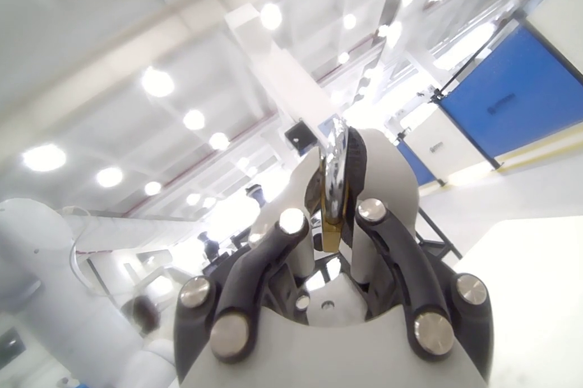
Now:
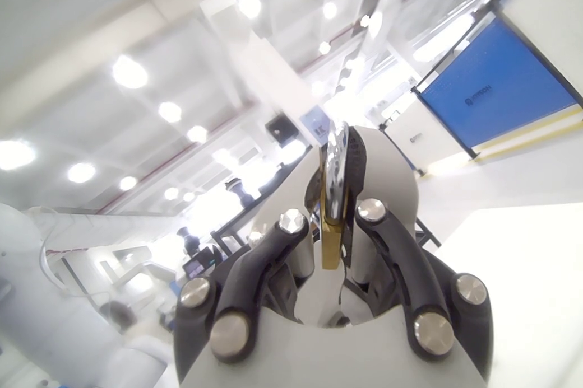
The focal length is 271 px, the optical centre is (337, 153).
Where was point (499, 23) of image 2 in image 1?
[522, 31]
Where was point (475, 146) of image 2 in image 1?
[498, 156]
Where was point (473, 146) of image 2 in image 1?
[496, 156]
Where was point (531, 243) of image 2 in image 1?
[559, 255]
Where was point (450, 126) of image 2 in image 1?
[471, 136]
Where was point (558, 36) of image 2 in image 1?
out of view
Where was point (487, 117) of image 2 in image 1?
[510, 127]
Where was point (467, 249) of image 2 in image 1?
[489, 262]
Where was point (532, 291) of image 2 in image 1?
[560, 306]
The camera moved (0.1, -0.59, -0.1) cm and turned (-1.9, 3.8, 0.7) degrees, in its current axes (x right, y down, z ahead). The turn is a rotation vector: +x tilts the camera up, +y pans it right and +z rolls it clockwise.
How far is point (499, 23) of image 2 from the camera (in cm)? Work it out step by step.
In image 1: (522, 31)
Lens distortion: too large to triangulate
Estimated depth ≈ 213.0 cm
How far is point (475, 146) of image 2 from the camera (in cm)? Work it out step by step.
In image 1: (498, 156)
Lens distortion: small
Corrected for the turn = (498, 156) rotated by (1.9, -3.8, -0.7) degrees = (475, 145)
Shift in y = 145 − 146 = -1 px, too small to triangulate
Estimated depth ≈ 333.5 cm
